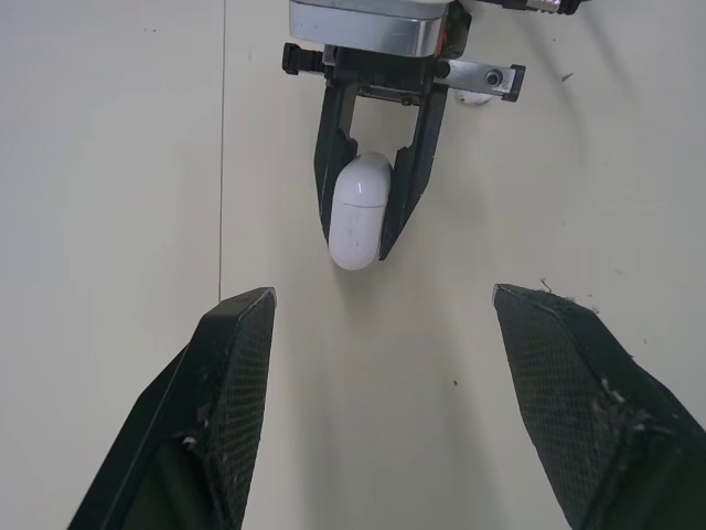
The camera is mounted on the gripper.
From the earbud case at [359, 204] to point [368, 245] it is 0.02 m.
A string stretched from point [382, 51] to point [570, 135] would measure 0.15 m.
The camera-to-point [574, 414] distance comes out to 0.07 m.
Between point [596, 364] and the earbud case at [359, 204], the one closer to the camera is point [596, 364].
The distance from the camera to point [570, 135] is 0.23 m.
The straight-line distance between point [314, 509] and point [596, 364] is 0.19 m.
